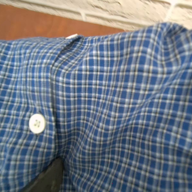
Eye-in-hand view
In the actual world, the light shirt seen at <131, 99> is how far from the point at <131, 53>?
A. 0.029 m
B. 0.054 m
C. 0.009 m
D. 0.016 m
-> A
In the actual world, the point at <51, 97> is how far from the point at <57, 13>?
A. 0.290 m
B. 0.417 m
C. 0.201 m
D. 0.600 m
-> A
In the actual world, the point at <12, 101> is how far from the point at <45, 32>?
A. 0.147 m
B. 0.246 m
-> B
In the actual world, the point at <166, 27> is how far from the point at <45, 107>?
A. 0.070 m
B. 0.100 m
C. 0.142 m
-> B
